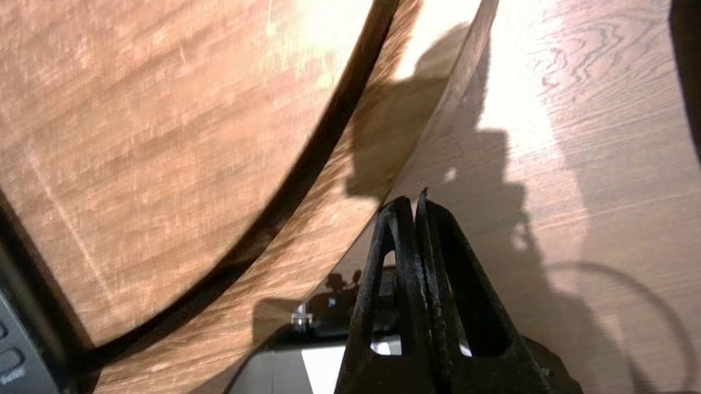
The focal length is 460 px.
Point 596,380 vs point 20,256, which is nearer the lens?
Point 20,256.

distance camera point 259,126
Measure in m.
~0.109 meters.

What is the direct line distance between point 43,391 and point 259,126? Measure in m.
~0.096 meters.

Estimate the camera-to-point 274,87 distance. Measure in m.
~0.106 meters.

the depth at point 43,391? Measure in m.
~0.125 meters.

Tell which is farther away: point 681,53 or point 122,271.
Point 681,53.

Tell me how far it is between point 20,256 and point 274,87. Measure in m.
~0.095 meters.

